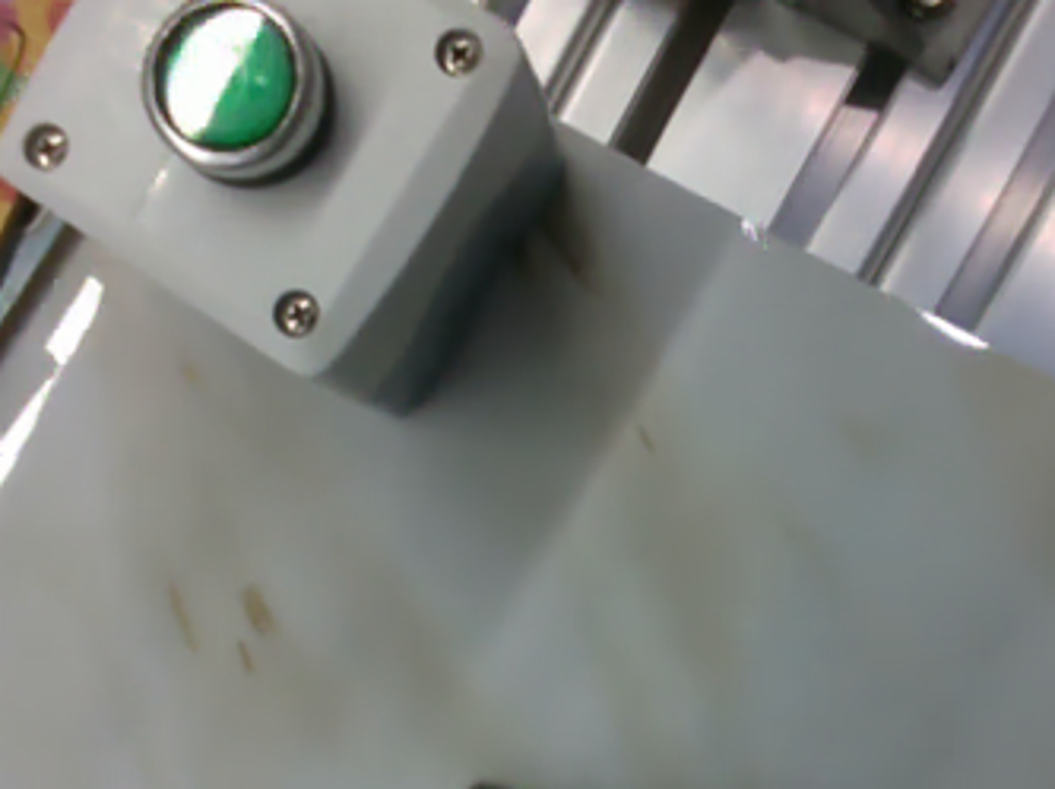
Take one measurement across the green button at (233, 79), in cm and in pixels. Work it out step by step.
True span ≈ 2.3 cm
Opposite edges: (159, 79), (296, 79)
Span in pixels = 296 − 159 = 137 px
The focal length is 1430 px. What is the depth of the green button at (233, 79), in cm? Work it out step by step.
Distance = focal length × true span / span in pixels = 1430 × 2.3 / 137 = 24.0 cm
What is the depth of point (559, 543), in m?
0.313
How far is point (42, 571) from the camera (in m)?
0.323
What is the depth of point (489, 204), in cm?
26.8
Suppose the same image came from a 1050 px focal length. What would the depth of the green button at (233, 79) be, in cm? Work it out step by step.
Distance = focal length × true span / span in pixels = 1050 × 2.3 / 137 = 17.6 cm
